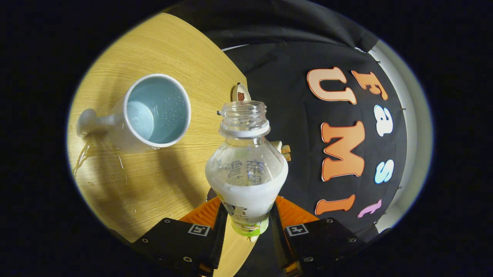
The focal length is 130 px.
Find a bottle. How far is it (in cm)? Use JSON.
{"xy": [247, 169], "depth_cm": 7.8}
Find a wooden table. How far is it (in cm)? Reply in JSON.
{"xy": [162, 185], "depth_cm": 17.8}
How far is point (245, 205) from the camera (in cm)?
8.4
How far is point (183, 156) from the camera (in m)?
0.244
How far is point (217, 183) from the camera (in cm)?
7.9
